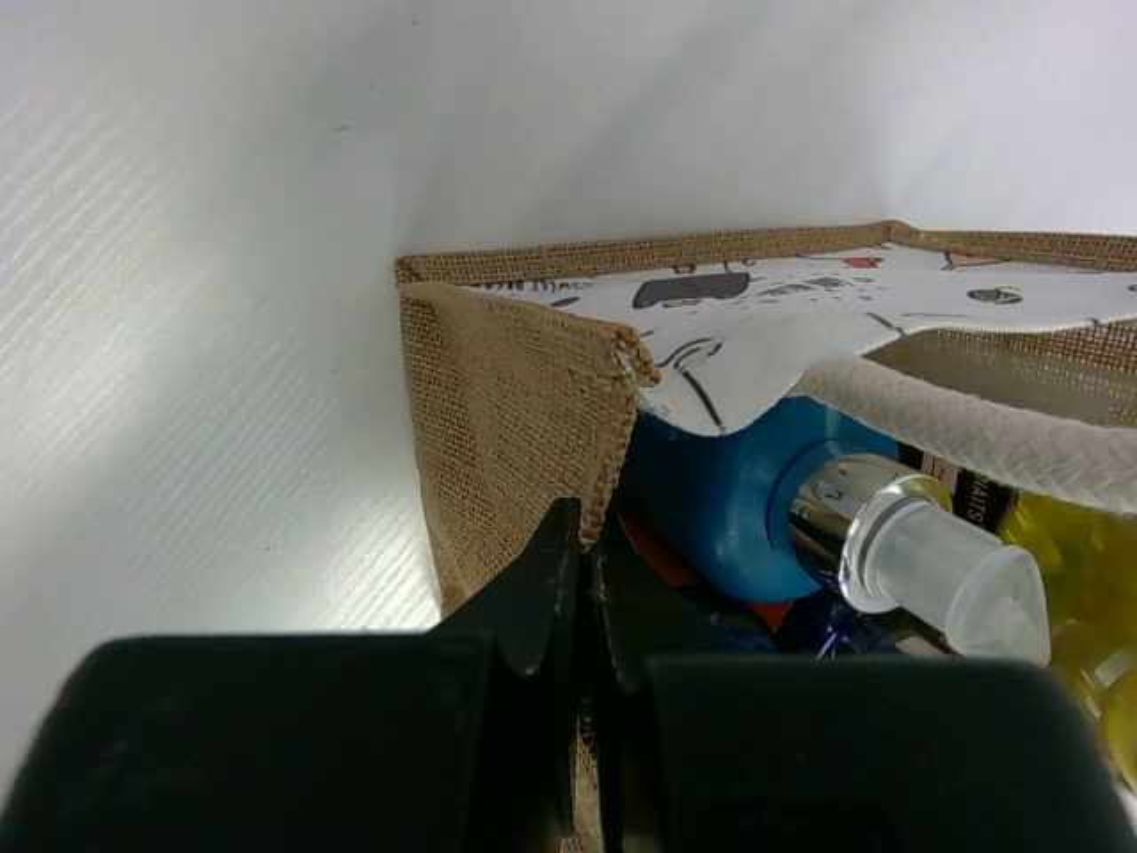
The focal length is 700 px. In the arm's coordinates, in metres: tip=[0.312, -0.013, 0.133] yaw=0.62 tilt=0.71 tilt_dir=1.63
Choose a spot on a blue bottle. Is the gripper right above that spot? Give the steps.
Blue bottle: pixel (757, 496)
Going straight down, the gripper lands at: (449, 398)
Gap right in the picture ≈ 0.027 m
Gap up in the picture ≈ 0.009 m (measured in the arm's xy plane; from this camera angle, the point appears below the landing spot)
Picture right, in the arm's axes = (cos(yaw), sin(yaw)) = (cos(0.62), sin(0.62)) = (0.814, 0.581)
Picture up, in the arm's axes = (-sin(yaw), cos(yaw)) = (-0.581, 0.814)
Move = gap right × picture right + gap up × picture up = 0.027 × (0.814, 0.581) + 0.009 × (-0.581, 0.814) = (0.017, 0.023) m
Target = tip + move = (0.312, -0.013) + (0.017, 0.023) = (0.329, 0.010) m
Distance to move = √(0.017² + 0.023²) = 0.029 m
Lined up (within 0.02 m)? 0.029 ≥ 0.02, so no
